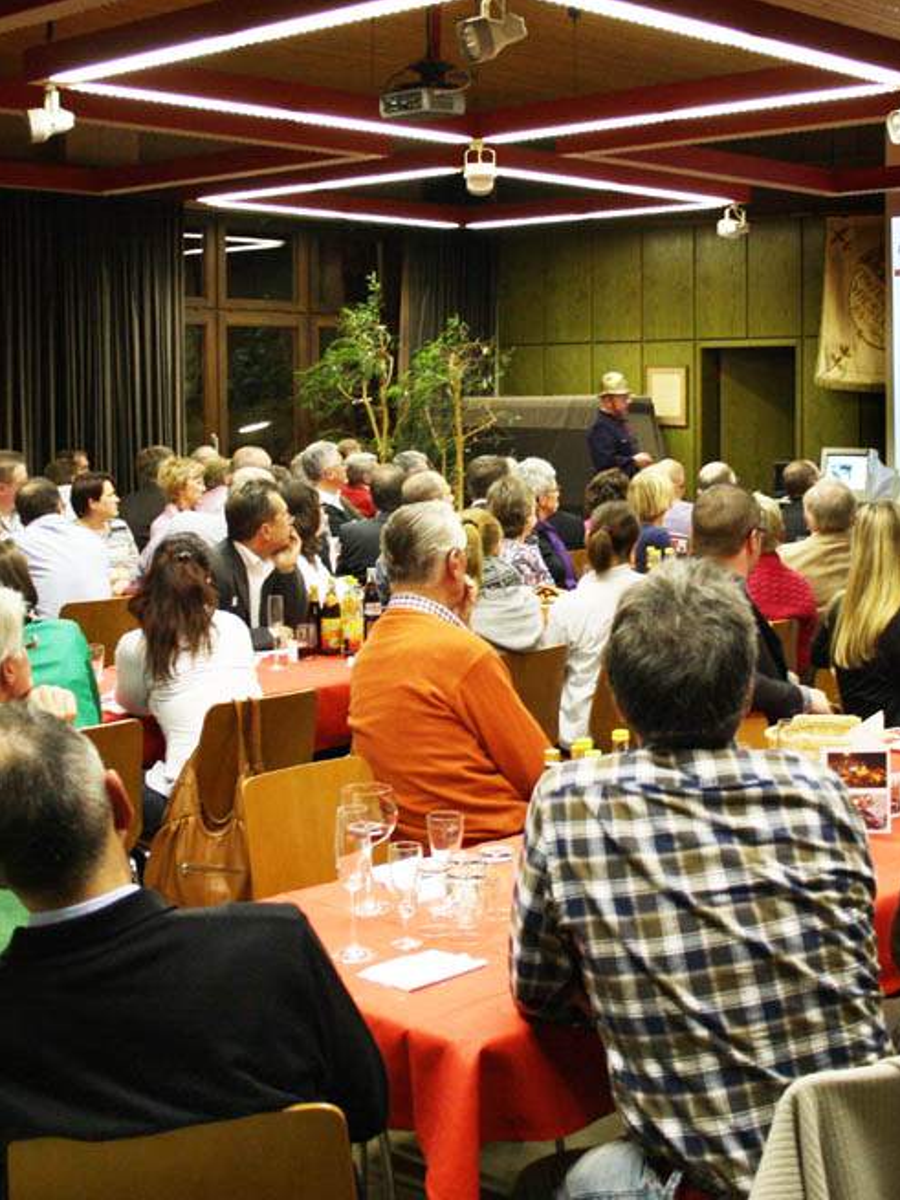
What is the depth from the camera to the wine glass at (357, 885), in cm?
300.0
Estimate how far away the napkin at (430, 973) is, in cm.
283.6
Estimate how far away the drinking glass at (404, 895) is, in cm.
311.9
